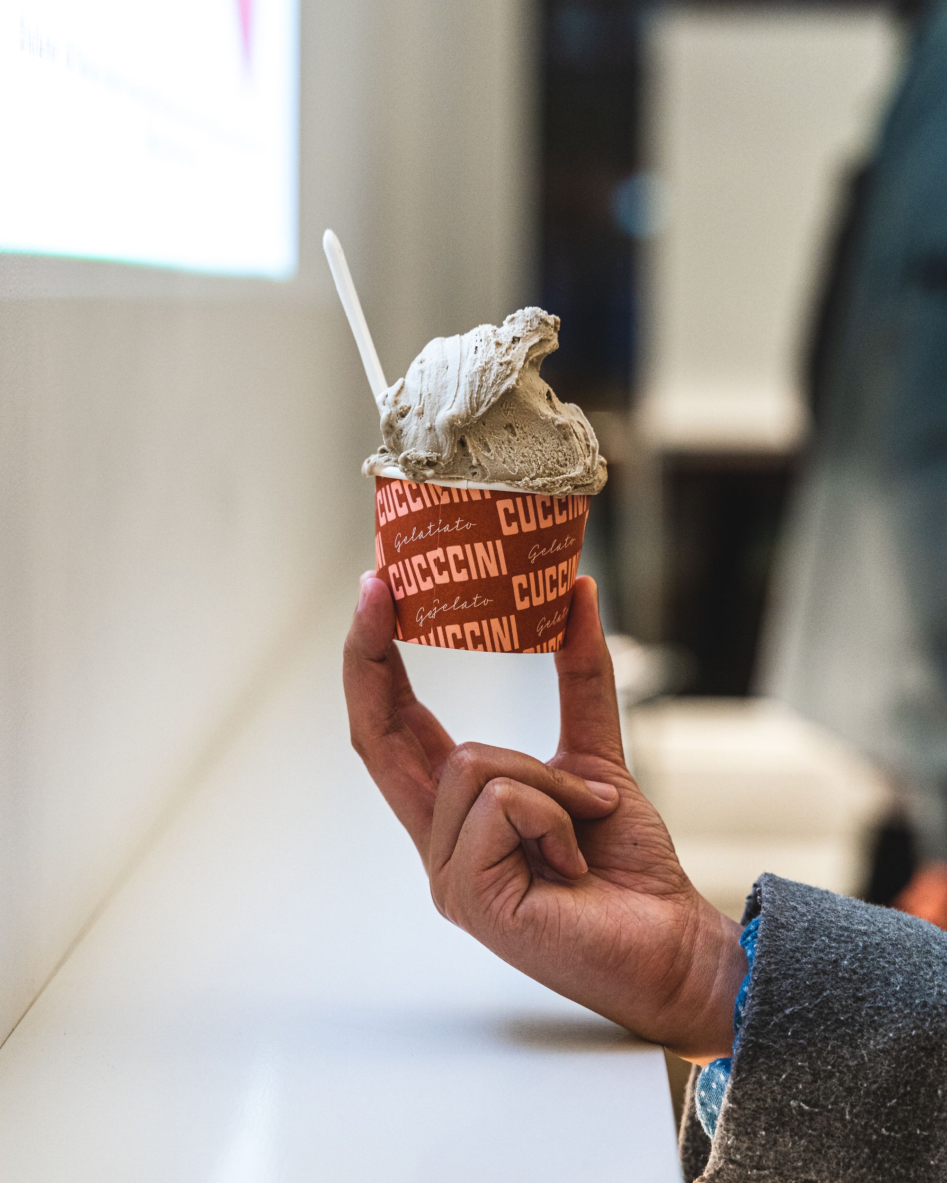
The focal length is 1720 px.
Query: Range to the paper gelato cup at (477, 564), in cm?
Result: 56.6 cm.
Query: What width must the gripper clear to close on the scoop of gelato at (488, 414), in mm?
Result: Close to 72 mm.
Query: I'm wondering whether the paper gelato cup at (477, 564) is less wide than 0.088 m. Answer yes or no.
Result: yes
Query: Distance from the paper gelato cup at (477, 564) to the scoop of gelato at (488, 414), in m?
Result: Around 0.049 m, point to point.
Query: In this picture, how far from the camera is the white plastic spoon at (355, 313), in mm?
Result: That's 580 mm.
